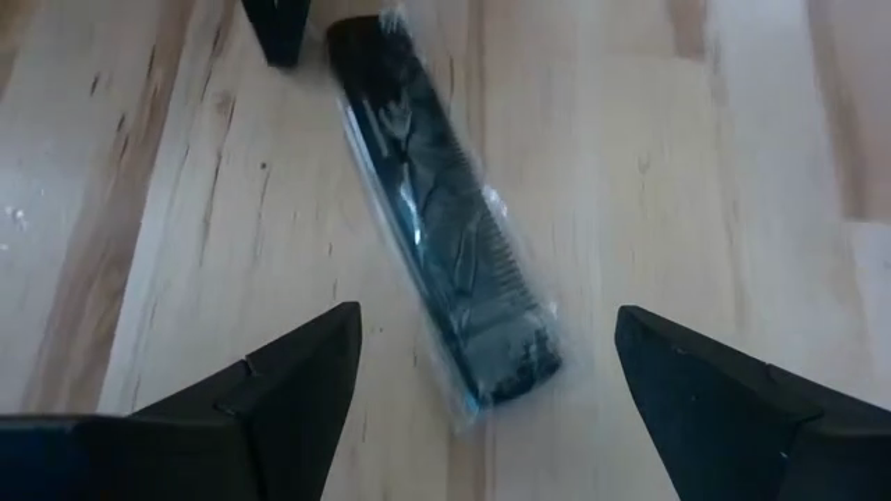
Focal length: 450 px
the black comb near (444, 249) forward offset from the fingertips along the approach axis	0.022 m
horizontal and vertical end effector correction for the black comb	0.011 m to the left; 0.014 m up
